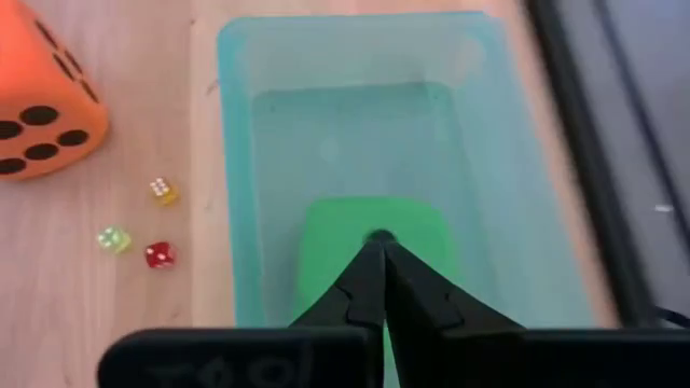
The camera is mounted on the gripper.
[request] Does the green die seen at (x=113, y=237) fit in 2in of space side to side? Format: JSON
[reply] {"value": true}
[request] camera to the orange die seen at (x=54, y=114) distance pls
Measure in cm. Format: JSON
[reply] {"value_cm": 19.8}
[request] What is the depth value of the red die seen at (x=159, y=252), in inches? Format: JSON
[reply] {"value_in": 8.7}
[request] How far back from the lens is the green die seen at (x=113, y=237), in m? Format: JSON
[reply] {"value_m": 0.221}
